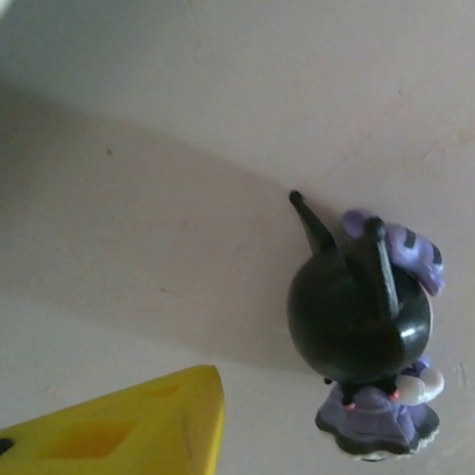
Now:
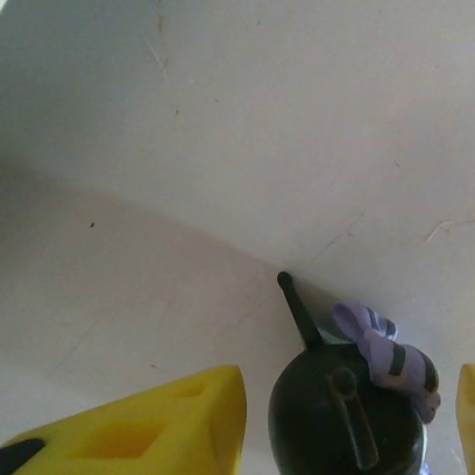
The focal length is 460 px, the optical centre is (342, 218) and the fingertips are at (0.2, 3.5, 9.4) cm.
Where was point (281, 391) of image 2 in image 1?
[297, 284]
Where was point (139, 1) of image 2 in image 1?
out of view
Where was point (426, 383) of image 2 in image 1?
[434, 259]
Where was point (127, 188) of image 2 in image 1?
[145, 115]
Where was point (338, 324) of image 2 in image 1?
[347, 231]
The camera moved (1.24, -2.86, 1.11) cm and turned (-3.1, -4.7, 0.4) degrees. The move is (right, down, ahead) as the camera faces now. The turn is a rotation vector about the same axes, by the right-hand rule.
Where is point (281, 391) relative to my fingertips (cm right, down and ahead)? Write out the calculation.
In image 1: (297, 284)
Lens distortion: small
Corrected for the turn = (297, 284) rotated by (3.1, 4.7, -0.4) degrees = (335, 259)
Parallax in y = 259 - 391 = -132 px
Pixels from centre = 259 - 218 = 41 px
Depth = (focal length * move down - pixels from centre * move ahead) / parallax = (460 * (-2.86) - 41 * 1.11) / (-132) = (-1315.6 - 45.51) / (-132) = -1361.11 / (-132) = 10.3 cm
Right of the camera = (x - centre x) * depth / focal length = (281 - 342) * 10.3 / 460 = -1.4 cm
Down from the camera = (y - centre y) * depth / focal length = (391 - 218) * 10.3 / 460 = 3.9 cm
From the fingertips = (right, down, depth) - fingertips = (-1.4, 3.9, 10.3) - (0.2, 3.5, 9.4) = (-1.6, 0.4, 0.9) cm
If I closed now, would that point be between the fingertips? maybe
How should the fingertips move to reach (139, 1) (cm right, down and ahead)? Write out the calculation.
In image 1: out of view, so can't triangulate
Estimated depth ~ 11.6 cm
Right of the camera = (x - centre x) * depth / focal length = (139 - 342) * 11.6 / 460 = -5.1 cm
Down from the camera = (y - centre y) * depth / focal length = (1 - 218) * 11.6 / 460 = -5.5 cm
From the fingertips = (right, down, depth) - fingertips = (-5.1, -5.5, 11.6) - (0.2, 3.5, 9.4) = (-5.3, -9.0, 2.2) cm
If I closed now, would that point be between the fingertips? no
